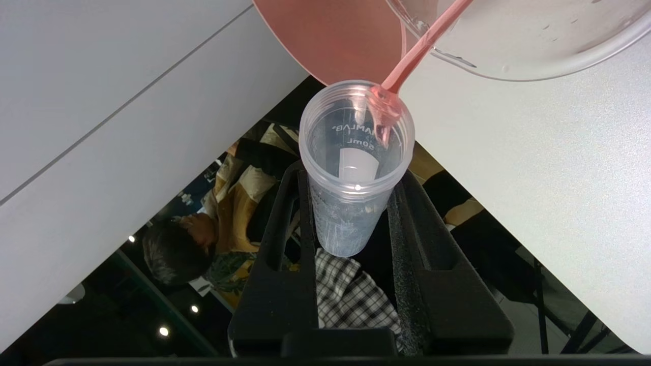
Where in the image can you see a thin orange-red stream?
(415,54)

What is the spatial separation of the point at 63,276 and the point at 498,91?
26.11 inches

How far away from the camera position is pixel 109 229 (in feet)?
1.747

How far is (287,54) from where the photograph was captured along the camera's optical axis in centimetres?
58.0

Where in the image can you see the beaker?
(534,45)

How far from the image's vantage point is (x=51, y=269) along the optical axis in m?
0.479

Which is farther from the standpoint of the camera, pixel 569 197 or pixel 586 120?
pixel 569 197

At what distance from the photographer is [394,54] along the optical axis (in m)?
0.225

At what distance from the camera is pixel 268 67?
1.830 ft

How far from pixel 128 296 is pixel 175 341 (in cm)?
67.7

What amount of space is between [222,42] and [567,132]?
1.204 feet

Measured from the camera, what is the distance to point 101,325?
9.930 ft

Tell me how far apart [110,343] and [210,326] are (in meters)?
0.869

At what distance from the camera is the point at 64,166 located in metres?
0.340

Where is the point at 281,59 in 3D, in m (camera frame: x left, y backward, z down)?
(0.071, -0.574, -0.212)

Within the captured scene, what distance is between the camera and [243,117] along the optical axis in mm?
637

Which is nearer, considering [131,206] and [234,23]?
[234,23]

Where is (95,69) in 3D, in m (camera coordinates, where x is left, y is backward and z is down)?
(0.200, -0.286, -0.097)

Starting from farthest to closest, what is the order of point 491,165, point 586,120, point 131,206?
point 131,206 → point 491,165 → point 586,120

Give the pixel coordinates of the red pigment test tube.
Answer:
(351, 213)
